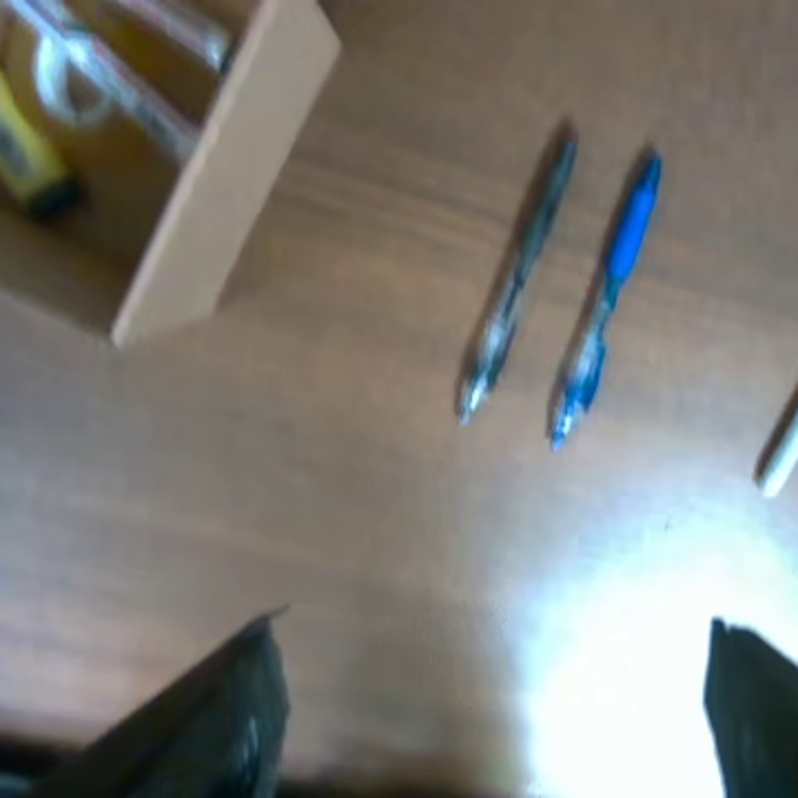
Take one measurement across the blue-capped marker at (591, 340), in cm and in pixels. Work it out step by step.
Actual size: about 14.6 cm
Edge pixels: (559, 446), (650, 154)
Size in pixels = sqrt((650 - 559)^2 + (446 - 154)^2) = 306 px
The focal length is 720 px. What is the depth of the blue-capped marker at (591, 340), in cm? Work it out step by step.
Distance from the camera = focal length * actual size / size in pixels = 720 * 14.6 / 306 = 34.4 cm
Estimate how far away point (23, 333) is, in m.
0.337
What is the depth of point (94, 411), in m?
0.347
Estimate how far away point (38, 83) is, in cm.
30.2
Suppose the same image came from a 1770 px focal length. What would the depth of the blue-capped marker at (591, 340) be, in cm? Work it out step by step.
Distance from the camera = focal length * actual size / size in pixels = 1770 * 14.6 / 306 = 84.5 cm
